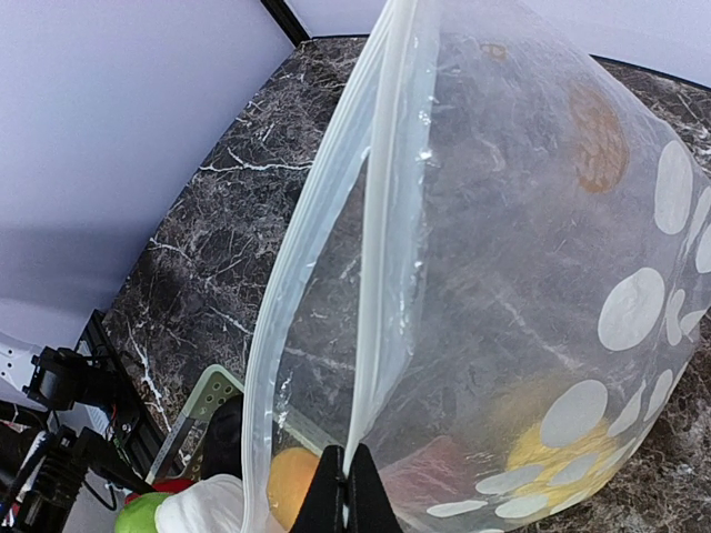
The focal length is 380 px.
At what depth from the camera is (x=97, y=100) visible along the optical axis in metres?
0.516

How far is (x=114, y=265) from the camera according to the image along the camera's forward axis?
645 millimetres

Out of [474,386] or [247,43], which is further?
[247,43]

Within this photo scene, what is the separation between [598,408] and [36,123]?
0.763m

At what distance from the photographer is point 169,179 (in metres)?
0.674

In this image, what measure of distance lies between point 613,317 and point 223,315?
426mm

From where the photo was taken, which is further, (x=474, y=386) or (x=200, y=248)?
(x=200, y=248)

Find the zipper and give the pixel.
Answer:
(378,222)

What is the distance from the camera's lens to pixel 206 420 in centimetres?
33.5

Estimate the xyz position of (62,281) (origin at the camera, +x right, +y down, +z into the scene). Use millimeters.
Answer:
(-524, 26, 572)

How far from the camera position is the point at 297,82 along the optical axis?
631 mm

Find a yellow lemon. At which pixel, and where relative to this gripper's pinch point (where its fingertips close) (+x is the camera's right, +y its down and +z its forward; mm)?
(544, 455), offset (93, 36, 53)

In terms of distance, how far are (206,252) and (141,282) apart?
167 mm

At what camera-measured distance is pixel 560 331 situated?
15.4 cm

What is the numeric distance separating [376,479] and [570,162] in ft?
0.541

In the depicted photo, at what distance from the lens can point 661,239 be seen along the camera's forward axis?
0.158 metres

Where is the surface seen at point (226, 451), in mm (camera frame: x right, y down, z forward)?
(-109, 168, 309)

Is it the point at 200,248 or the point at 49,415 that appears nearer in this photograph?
the point at 200,248

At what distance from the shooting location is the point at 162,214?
0.691m
